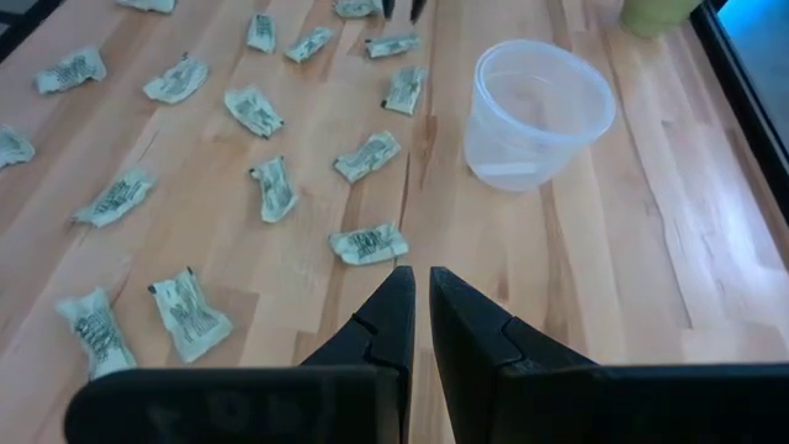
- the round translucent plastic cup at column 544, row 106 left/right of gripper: right
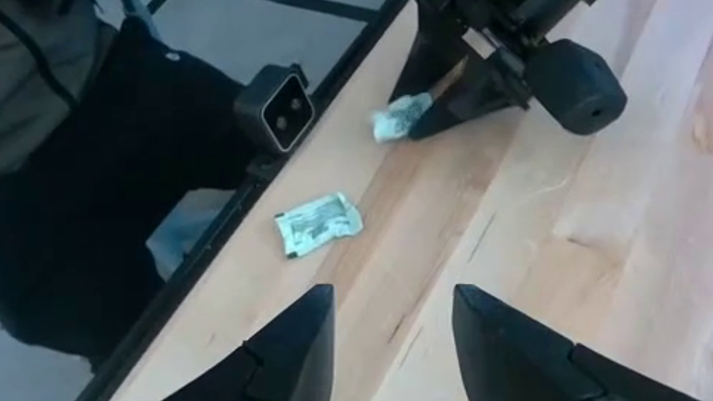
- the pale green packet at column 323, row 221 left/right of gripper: left
